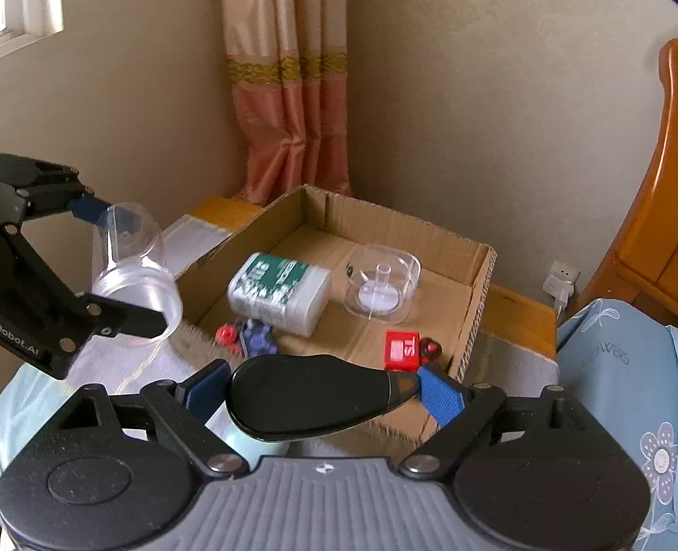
**Question:** Is the green-and-white bottle seen at (277, 290) less than 0.5 metres from the camera?
[A] Yes
[B] No
**Answer:** [A]

**Question:** Who's closer to the camera, the small blue-and-red toy seen at (250, 335) or the surface at (342, 395)?
[A] the small blue-and-red toy seen at (250, 335)
[B] the surface at (342, 395)
**Answer:** [B]

**Question:** How far is it from the wall socket seen at (566, 271) over to the surface at (342, 395)?
[A] 0.93 metres
[B] 2.03 metres
[C] 4.44 metres
[D] 9.71 metres
**Answer:** [A]

**Question:** what depth is the pink curtain seen at (290, 98) at
[A] 0.60 metres
[B] 0.40 metres
[C] 0.18 metres
[D] 0.27 metres
**Answer:** [A]

**Question:** At what distance from the camera does the wall socket seen at (566, 271) appear?
[A] 0.79 metres
[B] 0.49 metres
**Answer:** [A]

**Question:** Any idea how far the red toy car seen at (403, 351) is from the pink curtain seen at (290, 98)?
[A] 2.62 metres
[B] 1.20 metres
[C] 0.55 metres
**Answer:** [C]

**Question:** What's the depth to the red toy car seen at (403, 351)?
[A] 0.28 metres
[B] 0.15 metres
**Answer:** [A]

